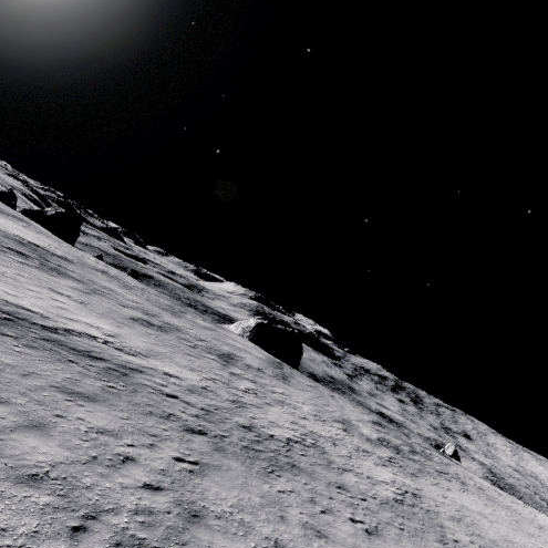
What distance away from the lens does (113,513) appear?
6838 mm

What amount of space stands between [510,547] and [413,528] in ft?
28.7

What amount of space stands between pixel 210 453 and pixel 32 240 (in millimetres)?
38076

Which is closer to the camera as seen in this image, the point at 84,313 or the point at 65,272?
the point at 84,313

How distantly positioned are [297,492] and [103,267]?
148 ft

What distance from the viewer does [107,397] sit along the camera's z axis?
1158 cm

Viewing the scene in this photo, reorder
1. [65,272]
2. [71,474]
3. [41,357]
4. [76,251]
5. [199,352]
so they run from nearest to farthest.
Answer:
[71,474], [41,357], [199,352], [65,272], [76,251]

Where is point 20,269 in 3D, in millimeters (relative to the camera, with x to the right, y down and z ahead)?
(-16901, -295, 23637)

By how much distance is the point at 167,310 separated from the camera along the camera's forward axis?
137ft

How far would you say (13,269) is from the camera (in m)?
22.7

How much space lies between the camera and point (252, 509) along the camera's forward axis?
9590 mm

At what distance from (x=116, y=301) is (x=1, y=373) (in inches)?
869

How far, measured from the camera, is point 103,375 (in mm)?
13238

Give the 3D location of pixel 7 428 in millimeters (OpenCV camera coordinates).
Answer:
(-5594, 3247, 7555)

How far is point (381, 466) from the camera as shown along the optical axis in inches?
867

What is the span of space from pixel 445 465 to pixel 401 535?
25.8 m

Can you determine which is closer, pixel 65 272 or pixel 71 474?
pixel 71 474

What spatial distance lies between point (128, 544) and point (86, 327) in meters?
14.3

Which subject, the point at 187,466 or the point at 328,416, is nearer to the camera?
the point at 187,466

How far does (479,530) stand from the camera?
18995 millimetres

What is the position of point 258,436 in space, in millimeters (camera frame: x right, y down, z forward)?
(-678, 7084, 15695)

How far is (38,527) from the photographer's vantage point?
224 inches

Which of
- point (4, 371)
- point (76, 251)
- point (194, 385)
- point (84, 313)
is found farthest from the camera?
point (76, 251)
